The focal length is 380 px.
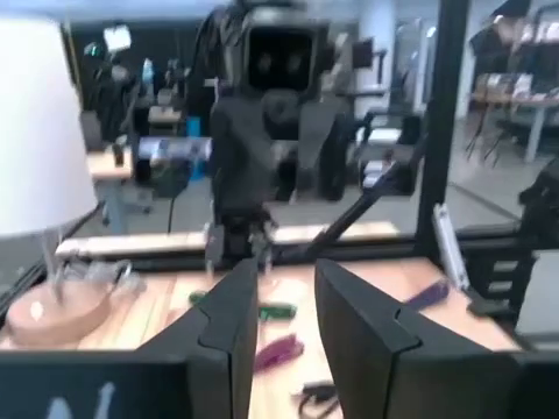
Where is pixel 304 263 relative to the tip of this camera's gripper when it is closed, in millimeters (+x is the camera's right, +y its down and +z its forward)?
(44, 84, 618)

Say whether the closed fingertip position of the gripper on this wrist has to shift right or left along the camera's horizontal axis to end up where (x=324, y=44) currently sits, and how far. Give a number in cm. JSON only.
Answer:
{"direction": "right", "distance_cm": 2.6}

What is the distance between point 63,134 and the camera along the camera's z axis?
1.519 feet

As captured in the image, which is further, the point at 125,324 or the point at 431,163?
the point at 431,163

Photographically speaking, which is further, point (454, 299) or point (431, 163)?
point (431, 163)

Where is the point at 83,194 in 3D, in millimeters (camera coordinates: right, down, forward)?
(-270, -20, 499)

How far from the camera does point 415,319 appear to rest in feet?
0.23

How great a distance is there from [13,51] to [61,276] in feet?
1.08

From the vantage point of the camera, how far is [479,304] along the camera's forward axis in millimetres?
587

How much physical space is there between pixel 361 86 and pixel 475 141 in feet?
6.55

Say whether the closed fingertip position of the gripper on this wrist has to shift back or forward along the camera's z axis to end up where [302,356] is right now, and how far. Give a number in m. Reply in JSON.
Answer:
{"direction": "forward", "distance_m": 0.380}

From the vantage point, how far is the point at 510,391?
38 millimetres

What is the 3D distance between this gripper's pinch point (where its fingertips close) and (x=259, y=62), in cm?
19.0

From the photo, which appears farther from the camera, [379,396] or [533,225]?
[533,225]

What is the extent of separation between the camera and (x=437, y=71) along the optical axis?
2.081 ft

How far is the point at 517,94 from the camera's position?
459.5 cm

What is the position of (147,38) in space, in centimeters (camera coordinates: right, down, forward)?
(-155.6, -200.4, 432.7)

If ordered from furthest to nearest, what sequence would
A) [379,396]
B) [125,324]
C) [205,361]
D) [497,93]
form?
[497,93], [125,324], [379,396], [205,361]

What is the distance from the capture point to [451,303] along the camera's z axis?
0.60 m

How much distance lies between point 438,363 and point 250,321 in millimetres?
40

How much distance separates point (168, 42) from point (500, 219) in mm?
3898

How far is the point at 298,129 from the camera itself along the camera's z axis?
9.86 inches

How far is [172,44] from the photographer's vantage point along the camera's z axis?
4.37 m

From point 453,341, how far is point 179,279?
2.139 feet

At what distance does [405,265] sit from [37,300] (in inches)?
24.78

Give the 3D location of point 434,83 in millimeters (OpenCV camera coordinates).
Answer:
(256, -209, 640)

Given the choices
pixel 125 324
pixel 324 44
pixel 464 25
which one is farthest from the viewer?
pixel 464 25
